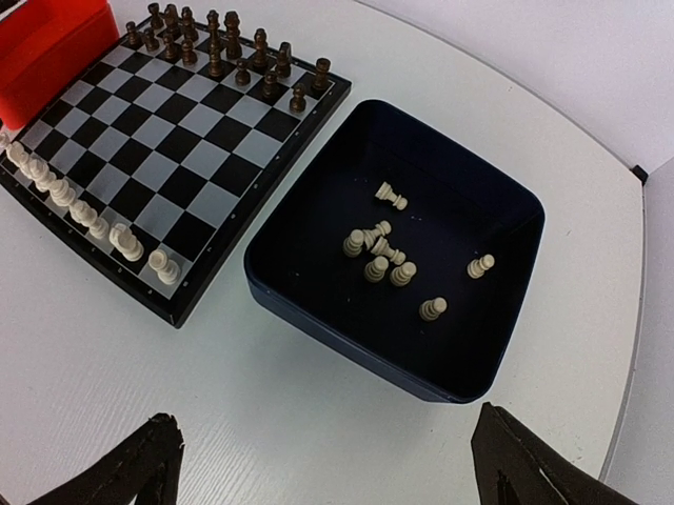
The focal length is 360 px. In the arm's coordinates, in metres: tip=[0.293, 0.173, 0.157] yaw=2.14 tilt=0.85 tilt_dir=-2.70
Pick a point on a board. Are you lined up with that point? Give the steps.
Board: at (176, 152)
Going straight down, the gripper lands at: (297, 409)
Offset right in the image ≈ -0.108 m
Offset up in the image ≈ 0.202 m
Image right, in the arm's axes = (cos(yaw), sin(yaw)) = (cos(2.14), sin(2.14)) = (-0.539, 0.842)
Image up, in the arm's axes = (-sin(yaw), cos(yaw)) = (-0.842, -0.539)
Move = offset right · image right + offset up · image up = -0.108 · (-0.539, 0.842) + 0.202 · (-0.842, -0.539) = (-0.112, -0.200) m
Goal = tip + move = (0.293, 0.173) + (-0.112, -0.200) = (0.181, -0.027) m
Length of the move = √((-0.112)² + (-0.200)²) = 0.229 m
Lined up (within 0.02 m)? 0.229 ≥ 0.02, so no
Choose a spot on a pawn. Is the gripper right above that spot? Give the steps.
Pawn: at (375, 268)
Going straight down, the gripper lands at: (297, 409)
Offset right in the image ≈ 0.056 m
Offset up in the image ≈ 0.100 m
Image right, in the arm's axes = (cos(yaw), sin(yaw)) = (cos(2.14), sin(2.14)) = (-0.539, 0.842)
Image up, in the arm's axes = (-sin(yaw), cos(yaw)) = (-0.842, -0.539)
Move = offset right · image right + offset up · image up = 0.056 · (-0.539, 0.842) + 0.100 · (-0.842, -0.539) = (-0.114, -0.007) m
Goal = tip + move = (0.293, 0.173) + (-0.114, -0.007) = (0.179, 0.166) m
Length of the move = √((-0.114)² + (-0.007)²) = 0.114 m
Lined up (within 0.02 m)? 0.114 ≥ 0.02, so no
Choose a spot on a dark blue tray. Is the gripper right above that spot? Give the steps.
Dark blue tray: at (467, 213)
Going straight down, the gripper lands at: (297, 409)
Offset right in the image ≈ 0.156 m
Offset up in the image ≈ 0.165 m
Image right, in the arm's axes = (cos(yaw), sin(yaw)) = (cos(2.14), sin(2.14)) = (-0.539, 0.842)
Image up, in the arm's axes = (-sin(yaw), cos(yaw)) = (-0.842, -0.539)
Move = offset right · image right + offset up · image up = 0.156 · (-0.539, 0.842) + 0.165 · (-0.842, -0.539) = (-0.223, 0.042) m
Goal = tip + move = (0.293, 0.173) + (-0.223, 0.042) = (0.070, 0.215) m
Length of the move = √((-0.223)² + 0.042²) = 0.227 m
Lined up (within 0.02 m)? 0.227 ≥ 0.02, so no
